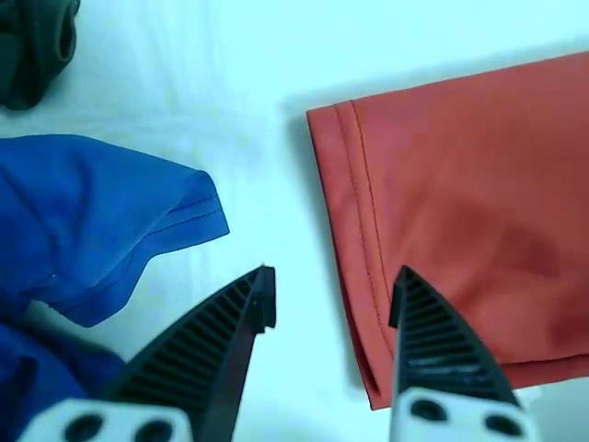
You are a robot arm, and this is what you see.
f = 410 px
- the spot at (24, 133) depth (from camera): 17.7 centimetres
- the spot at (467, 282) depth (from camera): 19.5 centimetres
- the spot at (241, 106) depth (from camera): 17.1 centimetres
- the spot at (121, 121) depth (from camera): 17.4 centimetres
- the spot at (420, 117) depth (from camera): 17.0 centimetres
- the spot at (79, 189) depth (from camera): 15.7 centimetres
